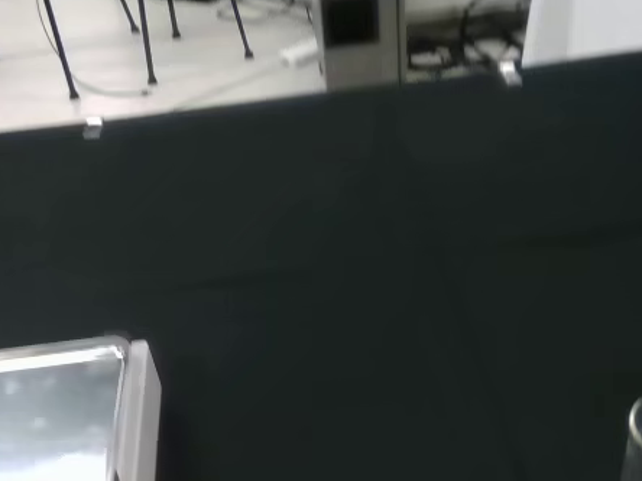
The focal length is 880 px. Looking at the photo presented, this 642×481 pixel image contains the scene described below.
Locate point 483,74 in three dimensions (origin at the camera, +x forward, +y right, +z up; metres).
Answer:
(1.072, 0.197, 0.202)

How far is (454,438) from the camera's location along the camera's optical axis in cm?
62.2

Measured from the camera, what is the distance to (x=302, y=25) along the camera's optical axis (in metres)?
3.23

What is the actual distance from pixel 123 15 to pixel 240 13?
46.6 centimetres

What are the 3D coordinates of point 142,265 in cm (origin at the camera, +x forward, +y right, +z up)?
(81.4, -16.5, -2.3)

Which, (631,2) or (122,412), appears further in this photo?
(631,2)

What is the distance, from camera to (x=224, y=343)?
2.360 ft

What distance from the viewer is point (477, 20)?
2.81 metres

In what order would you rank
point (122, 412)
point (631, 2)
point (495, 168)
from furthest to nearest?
point (631, 2), point (495, 168), point (122, 412)

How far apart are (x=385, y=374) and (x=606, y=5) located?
126.7 centimetres

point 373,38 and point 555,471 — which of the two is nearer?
point 555,471

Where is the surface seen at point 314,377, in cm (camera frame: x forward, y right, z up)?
(68.0, -0.5, -10.6)

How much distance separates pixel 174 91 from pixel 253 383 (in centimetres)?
231.2

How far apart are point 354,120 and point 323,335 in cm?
36.3

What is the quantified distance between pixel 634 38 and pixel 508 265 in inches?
40.35

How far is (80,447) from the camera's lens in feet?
1.82

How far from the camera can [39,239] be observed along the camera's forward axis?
0.86 m

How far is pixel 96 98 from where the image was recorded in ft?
9.40

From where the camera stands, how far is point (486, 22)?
2.80 metres

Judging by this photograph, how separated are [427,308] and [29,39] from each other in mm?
2936

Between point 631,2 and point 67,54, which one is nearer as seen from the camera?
point 631,2

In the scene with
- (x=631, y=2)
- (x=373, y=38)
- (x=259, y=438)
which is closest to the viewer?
(x=259, y=438)

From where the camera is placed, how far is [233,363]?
27.55 inches
